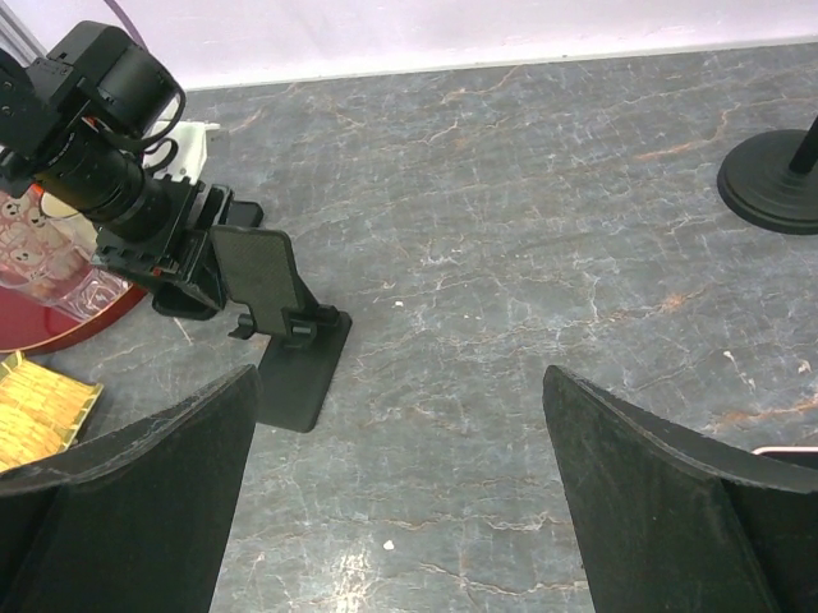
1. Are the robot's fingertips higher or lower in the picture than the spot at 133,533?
Higher
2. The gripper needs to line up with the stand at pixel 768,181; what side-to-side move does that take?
Right: 315 mm
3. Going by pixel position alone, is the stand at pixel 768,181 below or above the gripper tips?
Above
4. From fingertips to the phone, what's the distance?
314 mm
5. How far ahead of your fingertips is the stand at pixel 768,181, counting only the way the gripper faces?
274 mm
